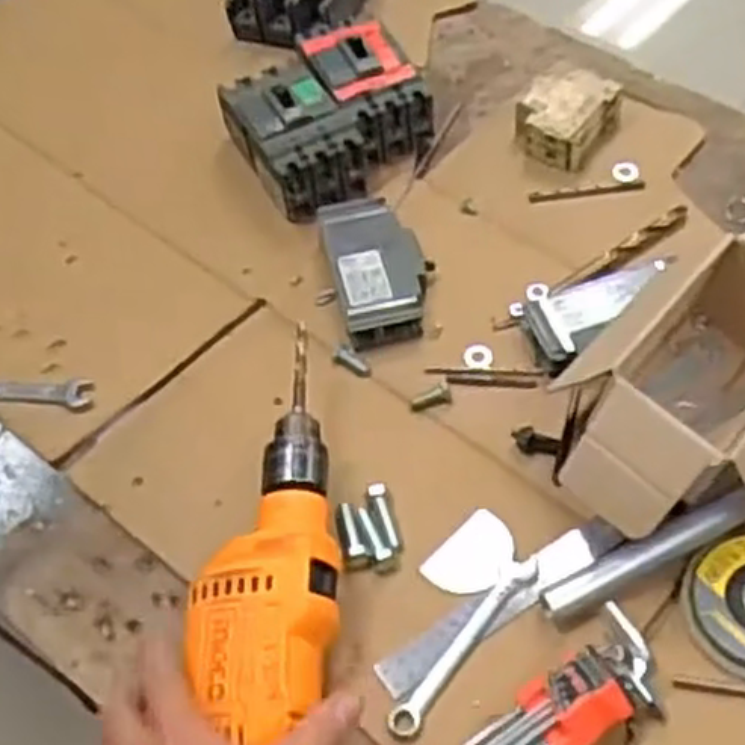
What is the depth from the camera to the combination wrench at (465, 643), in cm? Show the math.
Opposite edges: (530, 557), (393, 737)
True size across the view ~ 13.7 cm
Size in the image = sqrt((530 - 393)**2 + (737 - 557)**2) = 226 px
Focal length ~ 1090 px
Depth = focal length * true size / size in the image = 1090 * 13.7 / 226 = 66.1 cm
